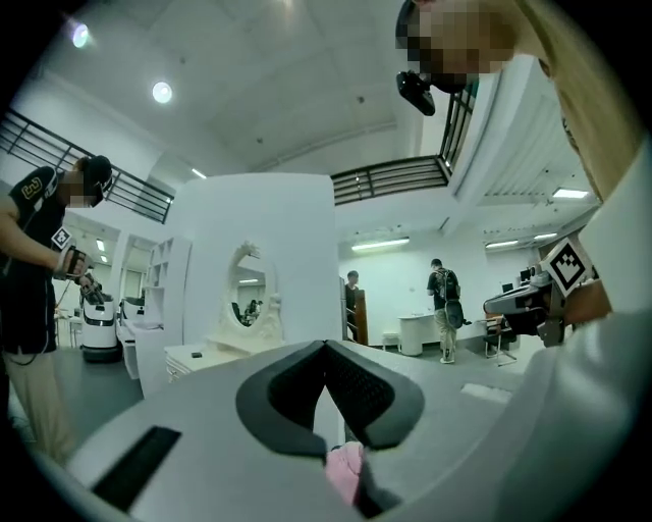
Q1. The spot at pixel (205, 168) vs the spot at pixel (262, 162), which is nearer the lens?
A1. spot at pixel (205, 168)

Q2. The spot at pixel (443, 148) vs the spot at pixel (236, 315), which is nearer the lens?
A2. spot at pixel (236, 315)

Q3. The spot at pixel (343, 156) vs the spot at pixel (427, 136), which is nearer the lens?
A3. spot at pixel (427, 136)

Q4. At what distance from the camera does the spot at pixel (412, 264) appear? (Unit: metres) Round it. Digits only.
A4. 3.3

